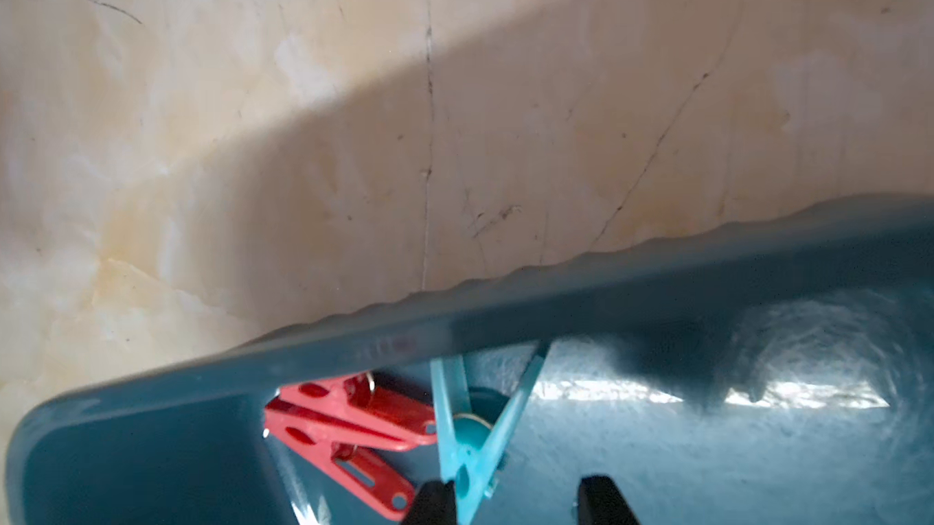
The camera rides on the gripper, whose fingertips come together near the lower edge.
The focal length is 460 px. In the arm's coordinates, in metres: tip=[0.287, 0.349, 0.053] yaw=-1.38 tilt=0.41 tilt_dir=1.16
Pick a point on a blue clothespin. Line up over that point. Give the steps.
Blue clothespin: pixel (472, 441)
Going straight down, the gripper lands at: (558, 412)
Error right in the image ≈ -0.022 m
Error up in the image ≈ -0.007 m
Image right, in the arm's axes = (cos(yaw), sin(yaw)) = (cos(-1.38), sin(-1.38)) = (0.190, -0.982)
Image up, in the arm's axes = (-sin(yaw), cos(yaw)) = (0.982, 0.190)
Move = error right × image right + error up × image up = -0.022 × (0.190, -0.982) + (-0.007) × (0.982, 0.190) = (-0.011, 0.020) m
Goal = tip + move = (0.287, 0.349) + (-0.011, 0.020) = (0.276, 0.369) m
Length of the move = √((-0.011)² + 0.020²) = 0.023 m
Lined up already (within 0.02 m)? 0.023 ≥ 0.02, so no
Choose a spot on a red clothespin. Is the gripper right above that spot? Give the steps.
Red clothespin: pixel (335, 418)
Going straight down, the gripper lands at: (558, 412)
Error right in the image ≈ -0.068 m
Error up in the image ≈ -0.009 m
Image right, in the arm's axes = (cos(yaw), sin(yaw)) = (cos(-1.38), sin(-1.38)) = (0.190, -0.982)
Image up, in the arm's axes = (-sin(yaw), cos(yaw)) = (0.982, 0.190)
Move = error right × image right + error up × image up = -0.068 × (0.190, -0.982) + (-0.009) × (0.982, 0.190) = (-0.022, 0.065) m
Goal = tip + move = (0.287, 0.349) + (-0.022, 0.065) = (0.265, 0.414) m
Length of the move = √((-0.022)² + 0.065²) = 0.069 m
Lined up (within 0.02 m)? 0.069 ≥ 0.02, so no
